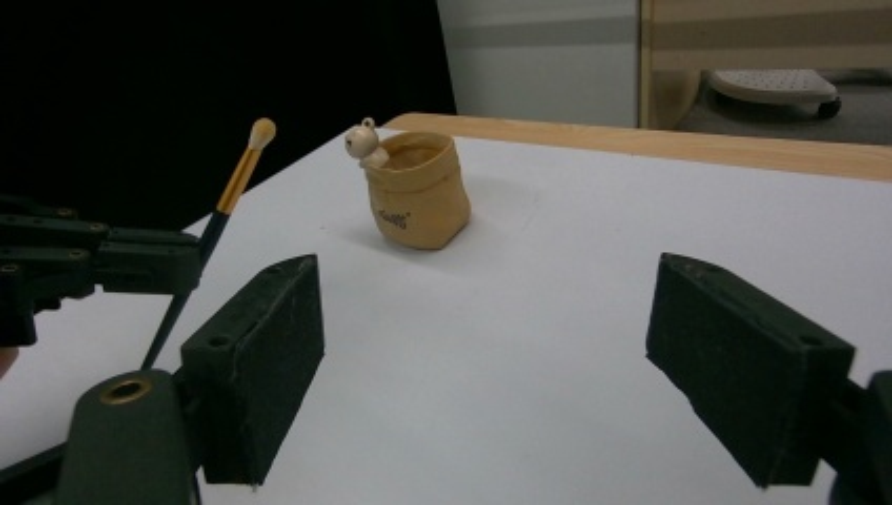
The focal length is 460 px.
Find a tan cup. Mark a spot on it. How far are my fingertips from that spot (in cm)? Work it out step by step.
Where the fingertips would meet: pixel (481, 278), depth ≈ 11.2 cm
Tan cup: pixel (419, 200), depth ≈ 34.9 cm
Forward = object depth - fingertip depth = 34.9 - 11.2 = 23.7 cm
Right of the fingertips ≈ -2.8 cm
Down from the fingertips ≈ -4.5 cm
Straight-line distance = √(forward² + right² + down²) = √(23.7² + (-2.8)² + (-4.5)²) = 24.3 cm
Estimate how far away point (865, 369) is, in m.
0.218
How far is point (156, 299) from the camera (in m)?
0.412
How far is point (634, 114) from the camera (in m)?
1.428
